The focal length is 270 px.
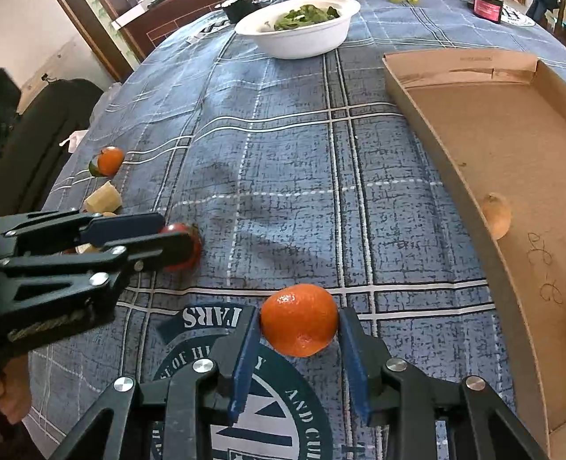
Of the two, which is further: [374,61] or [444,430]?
[374,61]

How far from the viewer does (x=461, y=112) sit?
0.588 feet

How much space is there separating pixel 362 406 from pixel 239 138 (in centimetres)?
21.5

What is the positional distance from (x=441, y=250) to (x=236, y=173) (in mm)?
154

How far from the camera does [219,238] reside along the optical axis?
18.3 centimetres

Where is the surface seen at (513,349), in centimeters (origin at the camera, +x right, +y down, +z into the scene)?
(11.4, 5.8, 8.9)

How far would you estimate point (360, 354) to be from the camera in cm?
8.0

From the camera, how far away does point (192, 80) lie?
32.5cm

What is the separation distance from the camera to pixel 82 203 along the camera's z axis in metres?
0.272

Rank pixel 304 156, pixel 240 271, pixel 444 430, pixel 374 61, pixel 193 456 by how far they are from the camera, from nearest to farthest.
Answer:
1. pixel 193 456
2. pixel 444 430
3. pixel 240 271
4. pixel 304 156
5. pixel 374 61

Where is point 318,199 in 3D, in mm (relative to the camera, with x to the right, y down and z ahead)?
(23, -20, 178)

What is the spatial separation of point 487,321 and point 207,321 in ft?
0.540

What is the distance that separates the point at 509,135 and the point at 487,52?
0.319 ft

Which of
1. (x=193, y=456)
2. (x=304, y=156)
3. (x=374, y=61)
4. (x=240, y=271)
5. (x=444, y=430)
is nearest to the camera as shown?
(x=193, y=456)

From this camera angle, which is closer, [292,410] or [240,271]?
[292,410]

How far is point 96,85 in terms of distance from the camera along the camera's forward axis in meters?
1.177

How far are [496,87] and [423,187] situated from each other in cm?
17.3

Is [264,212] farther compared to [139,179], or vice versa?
[139,179]

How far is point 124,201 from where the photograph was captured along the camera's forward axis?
0.242 meters

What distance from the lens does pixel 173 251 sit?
0.143 m

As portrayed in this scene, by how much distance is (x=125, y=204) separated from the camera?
0.785 feet

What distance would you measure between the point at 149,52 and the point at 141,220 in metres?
1.447

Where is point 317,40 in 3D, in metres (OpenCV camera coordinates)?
(0.034, -0.206, 0.242)
